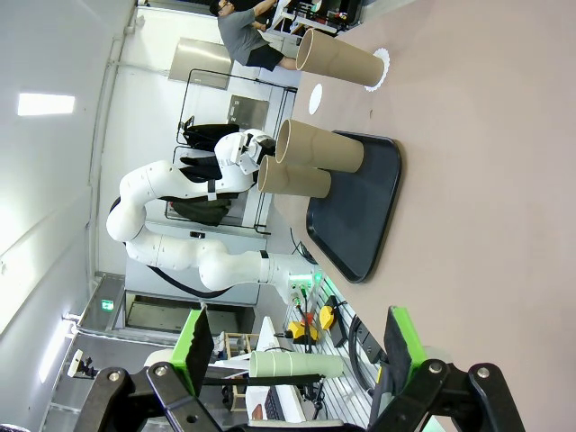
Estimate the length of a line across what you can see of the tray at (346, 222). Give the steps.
Real size: about 26.5 cm
Edges: (332, 262), (375, 137)
Size in pixels = sqrt((375 - 332)^2 + (262 - 137)^2) = 132 px
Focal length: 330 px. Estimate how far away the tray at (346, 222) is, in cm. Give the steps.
Depth = focal length * real size / size in pixels = 330 * 26.5 / 132 = 66.2 cm
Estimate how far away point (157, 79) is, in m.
3.69
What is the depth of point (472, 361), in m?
0.31
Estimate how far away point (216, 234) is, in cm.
437.3
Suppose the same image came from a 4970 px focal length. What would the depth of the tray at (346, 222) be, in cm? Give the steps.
Depth = focal length * real size / size in pixels = 4970 * 26.5 / 132 = 997.8 cm
